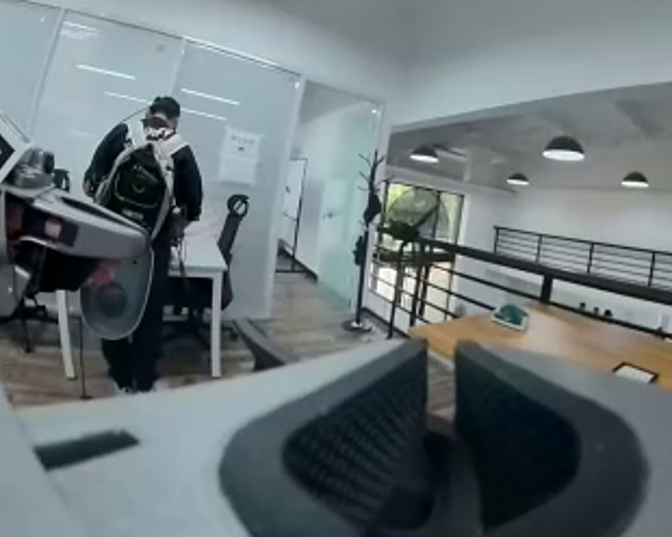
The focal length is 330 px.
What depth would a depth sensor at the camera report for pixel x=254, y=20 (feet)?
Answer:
I'd say 7.9 feet.
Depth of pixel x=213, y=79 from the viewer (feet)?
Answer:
It's roughly 8.2 feet from the lens.
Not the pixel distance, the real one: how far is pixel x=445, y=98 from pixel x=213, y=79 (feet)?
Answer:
I get 6.7 feet.
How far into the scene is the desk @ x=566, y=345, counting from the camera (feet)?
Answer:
The camera is 3.9 feet from the desk @ x=566, y=345.
